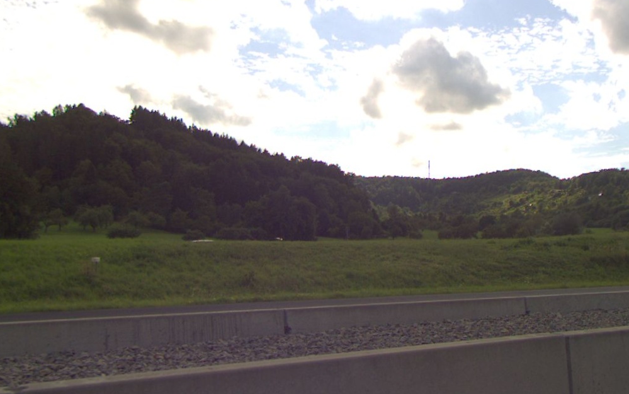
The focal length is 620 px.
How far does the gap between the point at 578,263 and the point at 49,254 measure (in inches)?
1099

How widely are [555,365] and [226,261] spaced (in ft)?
73.3

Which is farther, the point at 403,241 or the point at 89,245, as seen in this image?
the point at 403,241

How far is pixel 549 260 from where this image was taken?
115 feet

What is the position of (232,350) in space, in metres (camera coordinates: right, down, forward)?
(-0.62, 1.11, 4.59)

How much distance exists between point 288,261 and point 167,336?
2255 cm

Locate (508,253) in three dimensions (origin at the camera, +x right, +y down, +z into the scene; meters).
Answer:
(10.95, 3.10, 35.18)

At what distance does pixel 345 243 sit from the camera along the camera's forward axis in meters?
34.5

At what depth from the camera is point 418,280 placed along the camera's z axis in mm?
27815

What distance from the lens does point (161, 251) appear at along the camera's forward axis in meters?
26.0

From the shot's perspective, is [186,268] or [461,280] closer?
[186,268]

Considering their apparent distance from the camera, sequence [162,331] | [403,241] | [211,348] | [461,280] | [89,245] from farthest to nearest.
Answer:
[403,241]
[461,280]
[89,245]
[162,331]
[211,348]

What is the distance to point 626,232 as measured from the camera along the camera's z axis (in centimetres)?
5054

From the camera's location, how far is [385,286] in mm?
23724

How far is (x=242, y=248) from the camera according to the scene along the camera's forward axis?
95.4 ft

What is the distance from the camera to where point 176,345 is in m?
4.85

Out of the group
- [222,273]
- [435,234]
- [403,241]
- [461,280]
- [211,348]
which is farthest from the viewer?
[435,234]

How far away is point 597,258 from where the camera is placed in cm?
3742

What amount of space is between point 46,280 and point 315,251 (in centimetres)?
1407

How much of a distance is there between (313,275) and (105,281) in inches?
337

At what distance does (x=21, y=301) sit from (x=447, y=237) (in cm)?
3114

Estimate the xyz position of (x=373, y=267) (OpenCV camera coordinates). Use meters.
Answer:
(2.68, 3.13, 28.34)

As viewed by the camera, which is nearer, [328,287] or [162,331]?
[162,331]
